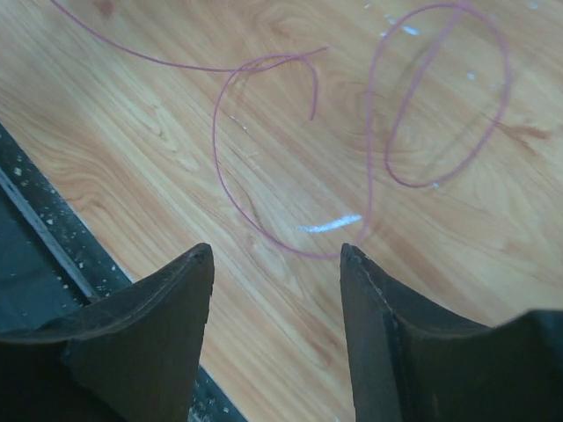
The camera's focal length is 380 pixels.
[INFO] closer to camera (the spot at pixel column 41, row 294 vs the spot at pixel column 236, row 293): spot at pixel column 236, row 293
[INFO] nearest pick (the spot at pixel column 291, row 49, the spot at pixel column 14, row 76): spot at pixel column 291, row 49
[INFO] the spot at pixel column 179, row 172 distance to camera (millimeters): 226
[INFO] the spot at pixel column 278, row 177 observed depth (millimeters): 206
